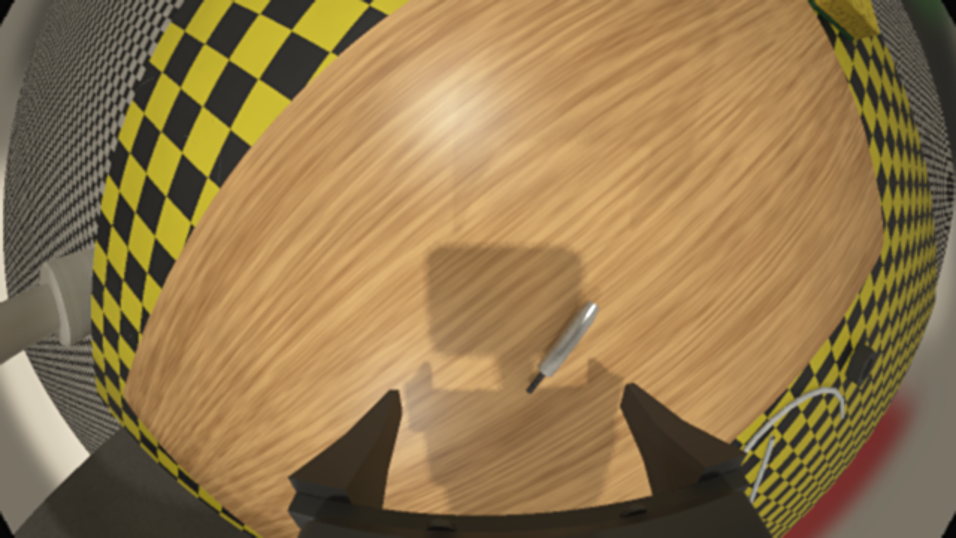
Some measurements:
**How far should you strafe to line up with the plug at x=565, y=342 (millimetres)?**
27 mm to the right

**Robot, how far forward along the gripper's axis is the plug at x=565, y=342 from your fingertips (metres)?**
Roughly 0.048 m

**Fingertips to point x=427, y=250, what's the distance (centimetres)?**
Roughly 7.4 cm

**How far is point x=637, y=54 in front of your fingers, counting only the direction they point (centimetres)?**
Roughly 6.4 cm

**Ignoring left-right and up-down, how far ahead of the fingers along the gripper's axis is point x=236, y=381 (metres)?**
Roughly 0.050 m

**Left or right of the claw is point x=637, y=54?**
Right

